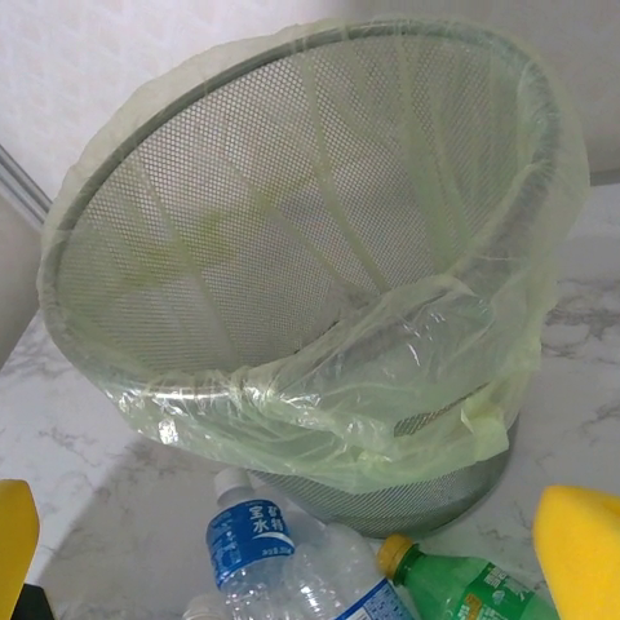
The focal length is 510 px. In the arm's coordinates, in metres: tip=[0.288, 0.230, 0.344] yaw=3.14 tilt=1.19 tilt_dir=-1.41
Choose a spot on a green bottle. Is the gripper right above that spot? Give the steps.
Green bottle: at (459, 588)
Spot straight below the gripper: below the picture
Error right in the picture ≈ 0.005 m
Error up in the picture ≈ 0.048 m
Picture right, in the arm's axes = (cos(yaw), sin(yaw)) = (cos(3.14), sin(3.14)) = (-1.000, 0.002)
Picture up, in the arm's axes = (-sin(yaw), cos(yaw)) = (-0.002, -1.000)
Move = error right × picture right + error up × picture up = 0.005 × (-1.000, 0.002) + 0.048 × (-0.002, -1.000) = (-0.005, -0.048) m
Target = tip + move = (0.288, 0.230) + (-0.005, -0.048) = (0.283, 0.182) m
Distance to move = √((-0.005)² + (-0.048)²) = 0.048 m
Lined up (within 0.02 m)? 0.048 ≥ 0.02, so no
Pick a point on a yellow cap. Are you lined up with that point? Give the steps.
Yellow cap: at (395, 545)
Spot straight below the gripper: below the picture
Error right in the picture ≈ -0.031 m
Error up in the picture ≈ 0.080 m
Picture right, in the arm's axes = (cos(yaw), sin(yaw)) = (cos(3.14), sin(3.14)) = (-1.000, 0.002)
Picture up, in the arm's axes = (-sin(yaw), cos(yaw)) = (-0.002, -1.000)
Move = error right × picture right + error up × picture up = -0.031 × (-1.000, 0.002) + 0.080 × (-0.002, -1.000) = (0.031, -0.080) m
Target = tip + move = (0.288, 0.230) + (0.031, -0.080) = (0.319, 0.150) m
Distance to move = √(0.031² + (-0.080)²) = 0.086 m
Lined up (within 0.02 m)? 0.086 ≥ 0.02, so no
